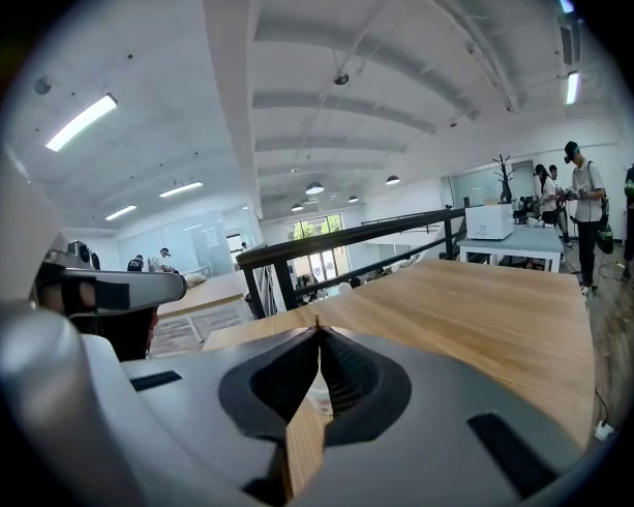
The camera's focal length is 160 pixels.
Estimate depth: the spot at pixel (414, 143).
413.6 cm.

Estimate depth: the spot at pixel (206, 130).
232.9 cm.

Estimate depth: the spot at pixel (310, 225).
640.0 cm.

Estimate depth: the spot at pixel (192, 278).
140.0 cm.

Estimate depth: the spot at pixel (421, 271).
66.0 cm.

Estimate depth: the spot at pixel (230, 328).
52.3 cm.

